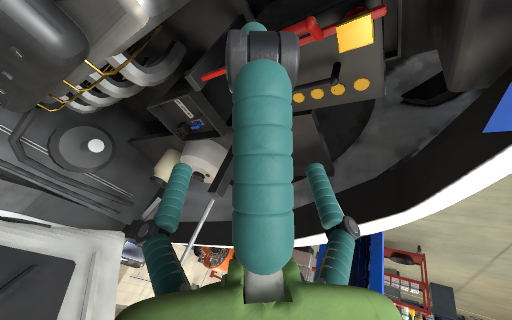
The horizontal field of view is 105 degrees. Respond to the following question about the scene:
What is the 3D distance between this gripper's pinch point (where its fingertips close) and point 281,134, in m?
0.091

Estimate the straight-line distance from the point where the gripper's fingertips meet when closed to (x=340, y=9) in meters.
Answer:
0.193

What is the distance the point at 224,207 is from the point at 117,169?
51.8 cm

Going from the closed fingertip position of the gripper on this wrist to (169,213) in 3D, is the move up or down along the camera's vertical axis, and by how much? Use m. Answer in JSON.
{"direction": "down", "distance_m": 0.046}

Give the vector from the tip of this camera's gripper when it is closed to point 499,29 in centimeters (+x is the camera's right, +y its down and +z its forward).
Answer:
(23.1, -10.8, 5.3)

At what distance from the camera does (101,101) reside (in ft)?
1.855

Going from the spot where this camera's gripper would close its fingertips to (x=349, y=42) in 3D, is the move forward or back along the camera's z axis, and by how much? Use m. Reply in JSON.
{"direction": "forward", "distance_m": 0.076}

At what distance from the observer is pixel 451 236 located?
7.902 feet

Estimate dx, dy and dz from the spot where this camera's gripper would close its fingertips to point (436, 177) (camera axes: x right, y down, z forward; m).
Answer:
(0.229, 0.036, 0.115)

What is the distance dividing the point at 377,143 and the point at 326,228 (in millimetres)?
731

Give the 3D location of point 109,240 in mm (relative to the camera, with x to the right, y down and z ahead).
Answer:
(-619, 340, 829)

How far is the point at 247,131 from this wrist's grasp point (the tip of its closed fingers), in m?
0.091

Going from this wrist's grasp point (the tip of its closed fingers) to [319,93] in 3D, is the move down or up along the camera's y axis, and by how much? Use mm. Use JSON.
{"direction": "up", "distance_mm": 86}

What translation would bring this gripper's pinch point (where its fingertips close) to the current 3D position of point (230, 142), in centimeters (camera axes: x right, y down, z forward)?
(-7.8, -4.2, 49.8)

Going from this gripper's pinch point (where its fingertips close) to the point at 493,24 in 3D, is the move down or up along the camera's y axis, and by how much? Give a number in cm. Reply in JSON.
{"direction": "up", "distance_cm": 11.1}

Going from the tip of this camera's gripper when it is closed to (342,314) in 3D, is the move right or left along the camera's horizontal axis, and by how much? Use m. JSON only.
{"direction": "right", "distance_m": 0.019}

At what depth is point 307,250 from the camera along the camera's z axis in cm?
299.3

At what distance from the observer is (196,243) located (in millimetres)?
657

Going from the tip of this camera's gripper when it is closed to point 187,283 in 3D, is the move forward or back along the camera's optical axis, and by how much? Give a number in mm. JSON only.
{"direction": "back", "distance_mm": 45}

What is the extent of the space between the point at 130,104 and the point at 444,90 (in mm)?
1174
